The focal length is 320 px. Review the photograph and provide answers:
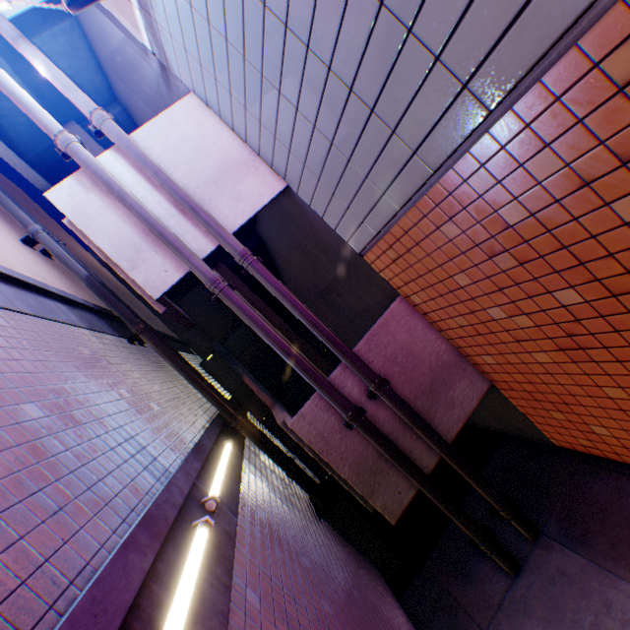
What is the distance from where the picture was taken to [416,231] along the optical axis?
12.3 feet

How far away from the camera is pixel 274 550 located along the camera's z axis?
3115mm

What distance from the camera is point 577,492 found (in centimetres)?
444

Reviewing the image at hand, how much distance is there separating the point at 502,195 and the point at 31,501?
3.67 metres

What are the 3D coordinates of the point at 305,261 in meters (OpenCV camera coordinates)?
(-0.20, -1.18, 6.90)

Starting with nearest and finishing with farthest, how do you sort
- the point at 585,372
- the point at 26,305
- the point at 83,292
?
the point at 26,305 → the point at 585,372 → the point at 83,292

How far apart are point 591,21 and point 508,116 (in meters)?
0.59

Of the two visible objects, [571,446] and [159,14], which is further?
[571,446]

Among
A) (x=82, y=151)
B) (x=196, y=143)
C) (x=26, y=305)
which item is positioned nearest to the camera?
(x=26, y=305)

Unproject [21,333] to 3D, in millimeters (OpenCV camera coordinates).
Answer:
(-2558, 159, 2742)

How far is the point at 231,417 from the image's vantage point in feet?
19.0

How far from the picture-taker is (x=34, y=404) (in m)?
2.08

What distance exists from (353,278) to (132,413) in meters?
4.06

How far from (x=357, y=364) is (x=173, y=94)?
5538mm

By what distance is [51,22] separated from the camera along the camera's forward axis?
18.4 ft

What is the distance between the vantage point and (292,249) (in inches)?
272

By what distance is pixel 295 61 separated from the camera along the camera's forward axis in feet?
10.3

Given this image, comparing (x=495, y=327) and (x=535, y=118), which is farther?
(x=495, y=327)

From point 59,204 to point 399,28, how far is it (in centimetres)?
463

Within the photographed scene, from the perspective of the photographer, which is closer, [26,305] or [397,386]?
[26,305]

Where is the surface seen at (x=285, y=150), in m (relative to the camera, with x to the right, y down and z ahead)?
(-0.40, -2.28, 4.36)

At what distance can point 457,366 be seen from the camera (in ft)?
16.7

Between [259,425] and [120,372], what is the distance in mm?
6781
